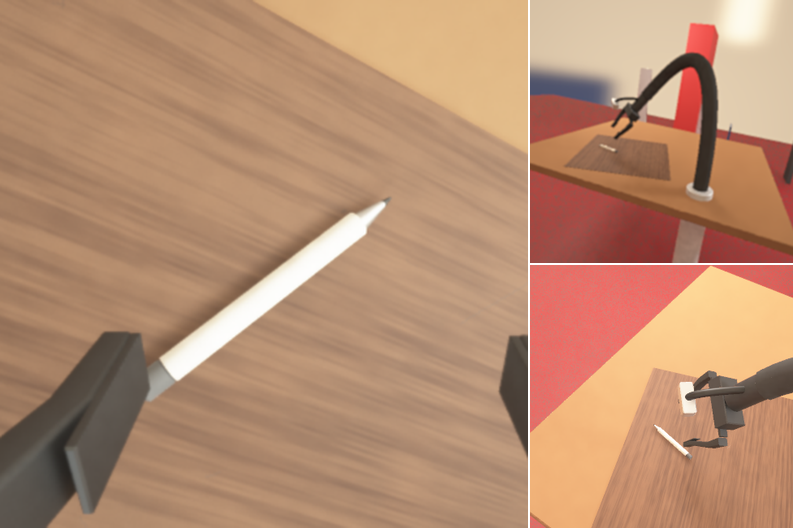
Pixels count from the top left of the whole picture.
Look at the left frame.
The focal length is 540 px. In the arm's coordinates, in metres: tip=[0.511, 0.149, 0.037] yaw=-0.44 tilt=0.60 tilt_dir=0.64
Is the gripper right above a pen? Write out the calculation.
Pen: pixel (259, 300)
Spot straight below the gripper: (260, 338)
Gap right in the image ≈ -0.003 m
Gap up in the image ≈ 0.015 m
Image right, in the arm's axes = (cos(yaw), sin(yaw)) = (cos(-0.44), sin(-0.44)) = (0.905, -0.426)
Image up, in the arm's axes = (-sin(yaw), cos(yaw)) = (0.426, 0.905)
Move = gap right × image right + gap up × image up = -0.003 × (0.905, -0.426) + 0.015 × (0.426, 0.905) = (0.004, 0.015) m
New position = tip + move = (0.511, 0.149) + (0.004, 0.015) = (0.515, 0.164) m
Distance to move = √(0.004² + 0.015²) = 0.016 m
Lined up (within 0.02 m)? 0.016 < 0.02, so yes
